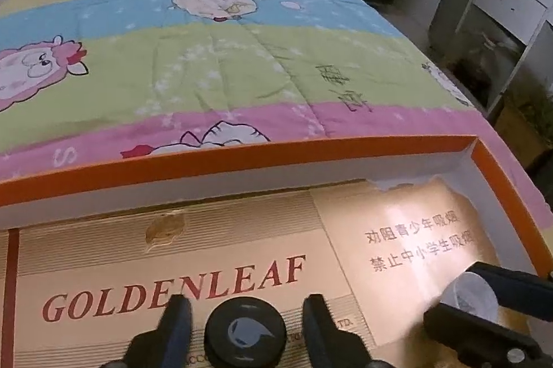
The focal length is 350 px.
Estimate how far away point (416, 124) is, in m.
0.23
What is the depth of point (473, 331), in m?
0.11
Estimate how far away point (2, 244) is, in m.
0.13
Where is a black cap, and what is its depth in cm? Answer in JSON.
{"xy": [245, 336], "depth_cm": 11.2}
